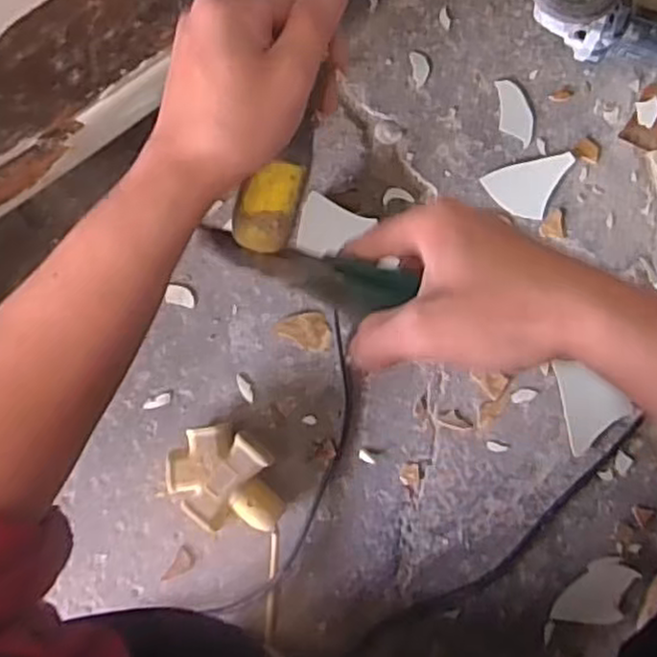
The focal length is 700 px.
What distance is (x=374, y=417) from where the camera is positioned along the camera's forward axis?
709 millimetres

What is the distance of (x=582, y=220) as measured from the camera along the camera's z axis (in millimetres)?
687

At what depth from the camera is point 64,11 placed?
0.333 metres

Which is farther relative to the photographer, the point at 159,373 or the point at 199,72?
the point at 159,373

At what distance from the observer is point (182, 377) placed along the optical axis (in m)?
0.740

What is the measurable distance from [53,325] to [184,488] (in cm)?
41.1

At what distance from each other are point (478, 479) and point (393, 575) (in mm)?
119

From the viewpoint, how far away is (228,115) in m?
0.311

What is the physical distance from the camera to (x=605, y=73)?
2.282 ft

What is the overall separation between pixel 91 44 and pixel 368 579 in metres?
0.534

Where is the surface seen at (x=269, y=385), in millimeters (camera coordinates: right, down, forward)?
(-57, 54, 729)

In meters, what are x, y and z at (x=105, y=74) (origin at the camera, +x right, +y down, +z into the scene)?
(-0.127, -0.146, 0.406)

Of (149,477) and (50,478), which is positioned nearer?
(50,478)

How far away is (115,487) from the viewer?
0.742 meters

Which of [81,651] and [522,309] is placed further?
[81,651]

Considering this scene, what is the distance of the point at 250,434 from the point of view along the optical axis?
2.380 ft

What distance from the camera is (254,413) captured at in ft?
2.391

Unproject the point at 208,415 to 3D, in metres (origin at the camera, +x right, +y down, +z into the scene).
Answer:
(-0.115, 0.082, 0.734)

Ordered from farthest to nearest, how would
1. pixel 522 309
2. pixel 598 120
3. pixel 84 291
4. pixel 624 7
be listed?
pixel 598 120
pixel 624 7
pixel 84 291
pixel 522 309

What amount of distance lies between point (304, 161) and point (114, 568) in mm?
524

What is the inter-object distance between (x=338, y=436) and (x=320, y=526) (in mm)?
83

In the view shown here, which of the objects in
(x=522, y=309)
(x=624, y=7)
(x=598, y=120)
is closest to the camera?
(x=522, y=309)

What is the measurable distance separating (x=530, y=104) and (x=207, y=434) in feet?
1.514
